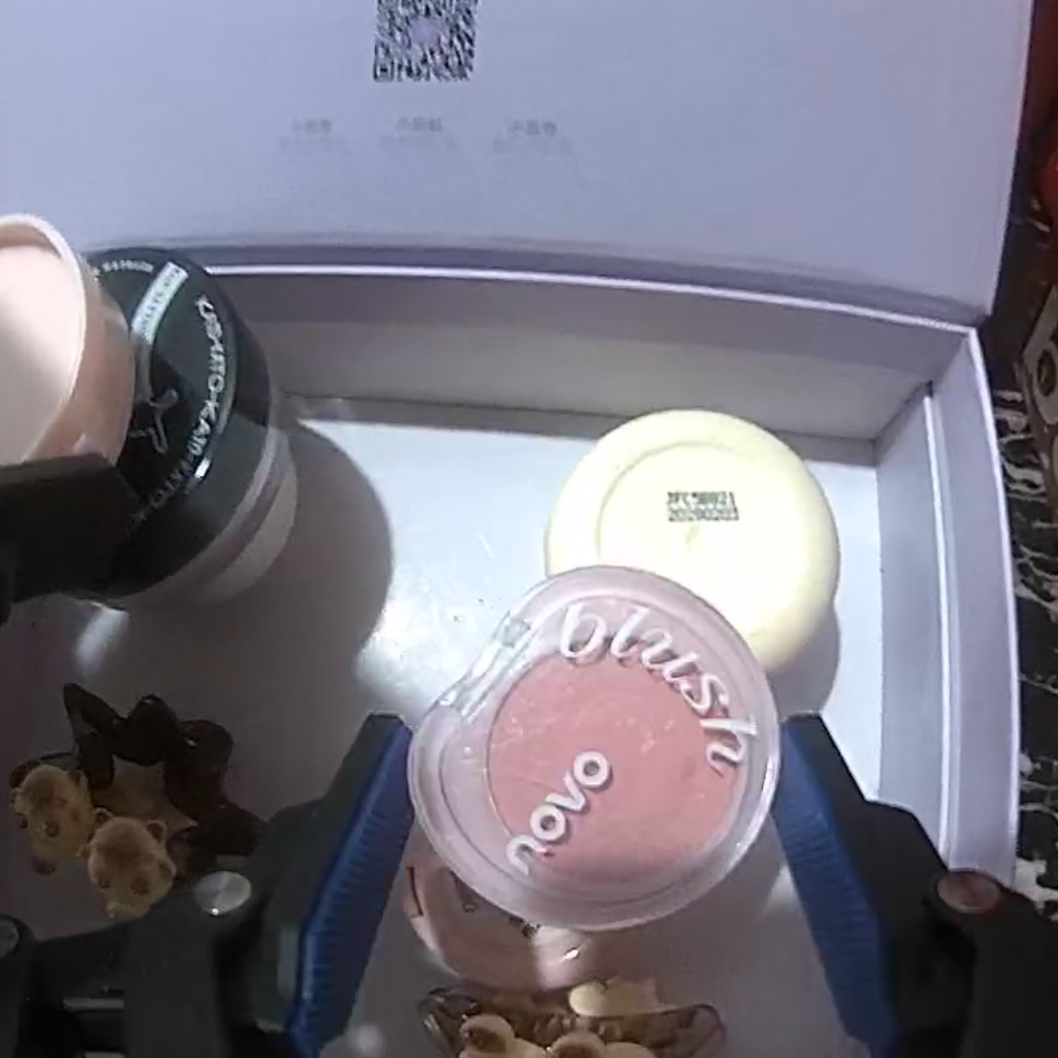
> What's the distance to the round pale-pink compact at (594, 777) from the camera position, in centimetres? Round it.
11 cm
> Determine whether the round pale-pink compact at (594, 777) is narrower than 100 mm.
yes
